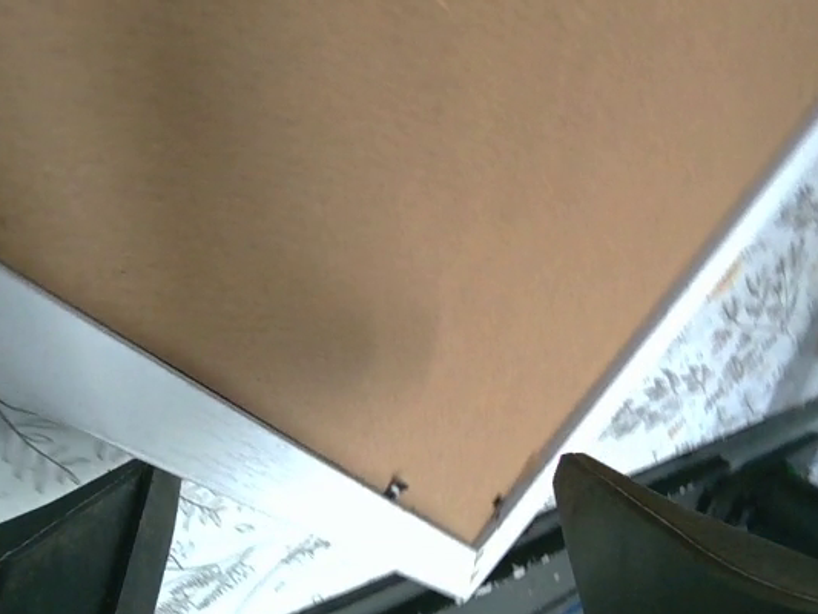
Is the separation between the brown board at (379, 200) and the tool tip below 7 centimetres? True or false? True
